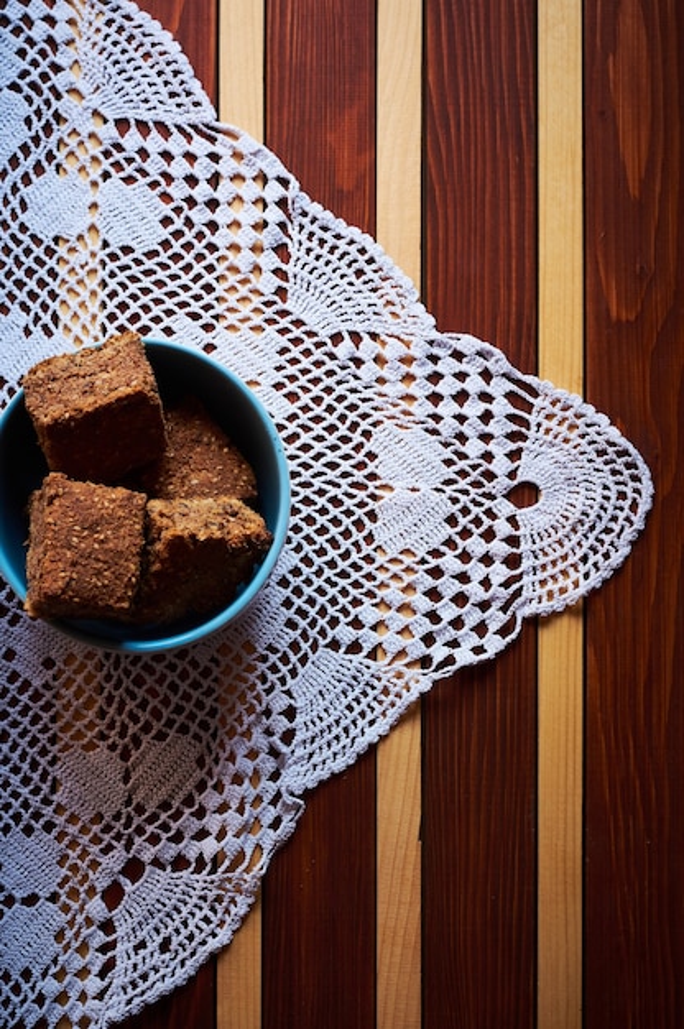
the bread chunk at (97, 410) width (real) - 5.0 centimetres
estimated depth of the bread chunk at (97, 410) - 54.6 centimetres
